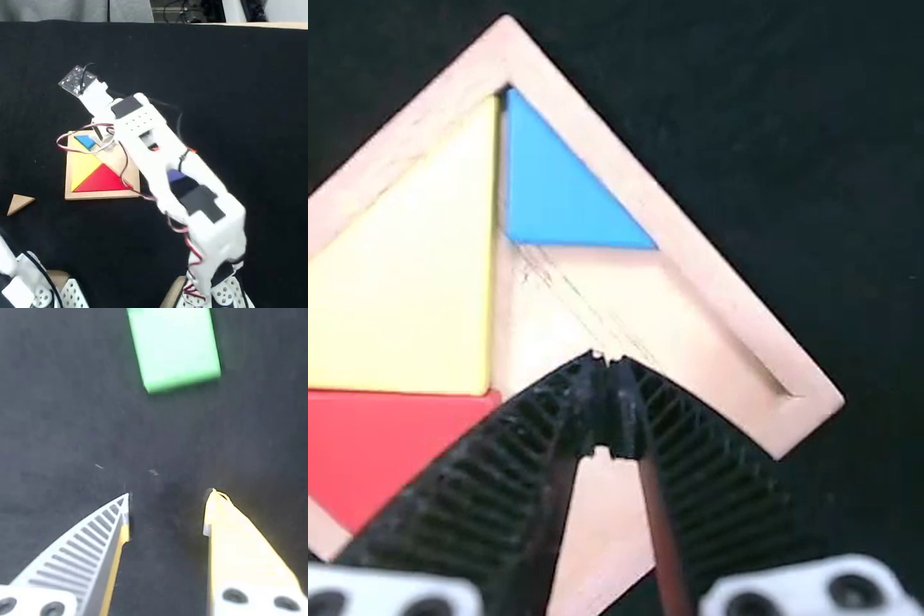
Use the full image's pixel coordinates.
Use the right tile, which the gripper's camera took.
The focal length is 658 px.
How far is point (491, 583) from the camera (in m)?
0.078
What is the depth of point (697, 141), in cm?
15.8
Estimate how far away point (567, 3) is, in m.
0.151
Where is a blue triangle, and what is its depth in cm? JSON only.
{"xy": [555, 189], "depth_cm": 15.5}
